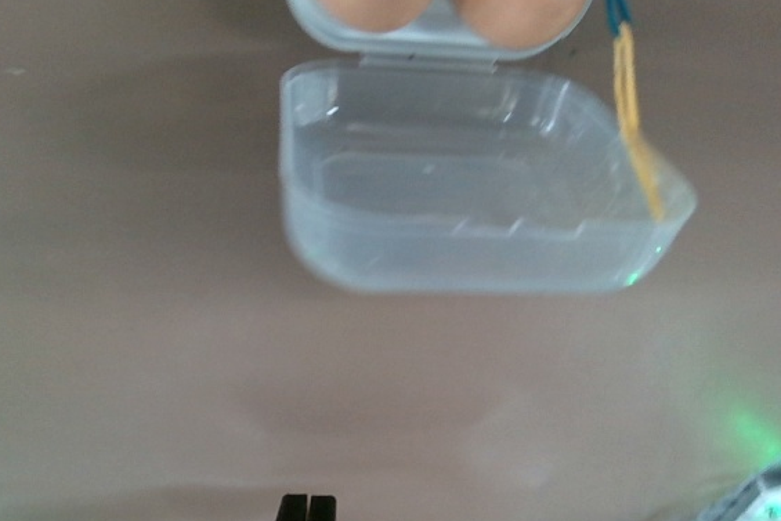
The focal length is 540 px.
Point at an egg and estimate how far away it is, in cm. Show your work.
Location: (519, 18)
Endpoints: (462, 18), (575, 18)
Size in the image = 575 - 462 = 113 px
Real size ≈ 3.5 cm
Depth = focal length · real size / size in the image = 540 · 3.5 / 113 = 16.7 cm
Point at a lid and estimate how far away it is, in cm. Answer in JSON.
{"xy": [438, 35], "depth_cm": 19.2}
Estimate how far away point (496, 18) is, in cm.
16.5
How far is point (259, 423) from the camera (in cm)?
42.5
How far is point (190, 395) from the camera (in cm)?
38.9
